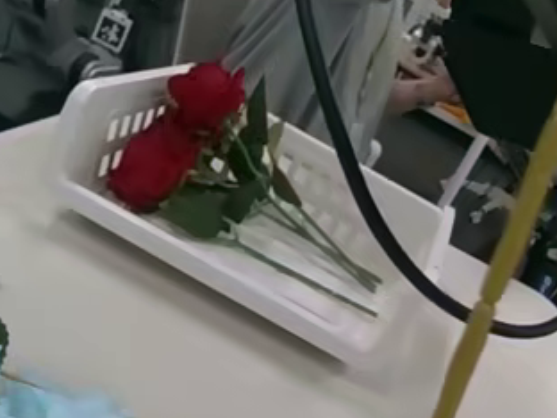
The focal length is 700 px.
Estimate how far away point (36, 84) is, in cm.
229.2
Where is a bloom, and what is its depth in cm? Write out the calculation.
Position in the image: (202, 99)
Edges: (172, 98), (243, 98)
Size in pixels = 243 - 172 = 71 px
Real size: about 7.4 cm
Distance = focal length * real size / size in pixels = 700 * 7.4 / 71 = 73.0 cm
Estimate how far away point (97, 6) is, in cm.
217.1
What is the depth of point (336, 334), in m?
0.62
